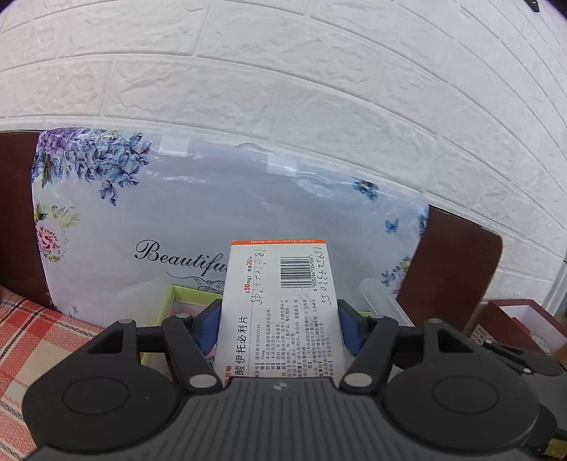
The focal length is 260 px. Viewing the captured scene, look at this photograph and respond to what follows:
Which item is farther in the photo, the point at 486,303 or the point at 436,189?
the point at 486,303

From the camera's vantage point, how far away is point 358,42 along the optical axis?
219mm

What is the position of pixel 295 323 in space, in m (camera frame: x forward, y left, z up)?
(0.130, -0.008, -0.043)

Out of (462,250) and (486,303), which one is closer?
(462,250)

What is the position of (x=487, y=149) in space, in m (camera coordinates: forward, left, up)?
(0.281, -0.306, 0.134)

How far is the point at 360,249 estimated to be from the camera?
28.8 cm

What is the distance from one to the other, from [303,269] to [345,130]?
0.18 metres

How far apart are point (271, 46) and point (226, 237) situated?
0.20m

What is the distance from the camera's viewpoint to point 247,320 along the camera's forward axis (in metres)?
0.13

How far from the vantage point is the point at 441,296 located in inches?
13.33

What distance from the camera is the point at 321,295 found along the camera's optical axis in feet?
0.47

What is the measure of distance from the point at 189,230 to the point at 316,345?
183 mm

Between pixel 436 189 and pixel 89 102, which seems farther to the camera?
pixel 436 189

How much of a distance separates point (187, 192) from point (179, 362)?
0.20m

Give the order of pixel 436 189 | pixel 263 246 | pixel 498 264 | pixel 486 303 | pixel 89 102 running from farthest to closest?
pixel 486 303 → pixel 498 264 → pixel 436 189 → pixel 89 102 → pixel 263 246

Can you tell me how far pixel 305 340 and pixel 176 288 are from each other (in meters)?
0.20

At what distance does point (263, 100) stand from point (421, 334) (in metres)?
0.24

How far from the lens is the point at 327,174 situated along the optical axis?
0.26 meters

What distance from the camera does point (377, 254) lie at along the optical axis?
29.3 centimetres

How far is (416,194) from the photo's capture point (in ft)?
0.97

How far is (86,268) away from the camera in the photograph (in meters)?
0.26

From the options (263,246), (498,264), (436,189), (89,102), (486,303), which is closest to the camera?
(263,246)

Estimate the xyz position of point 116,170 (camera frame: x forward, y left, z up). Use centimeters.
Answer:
(22.1, 16.5, 7.0)
